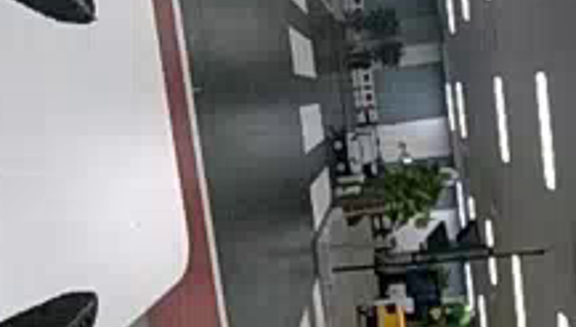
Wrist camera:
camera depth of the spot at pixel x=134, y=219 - 49.0 centimeters.
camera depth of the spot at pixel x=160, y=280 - 52.5 centimeters.
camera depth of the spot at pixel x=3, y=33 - 35.7 centimeters.
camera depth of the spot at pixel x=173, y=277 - 54.9 centimeters.
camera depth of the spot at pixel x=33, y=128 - 37.2 centimeters.
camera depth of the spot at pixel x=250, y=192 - 421.6 centimeters.
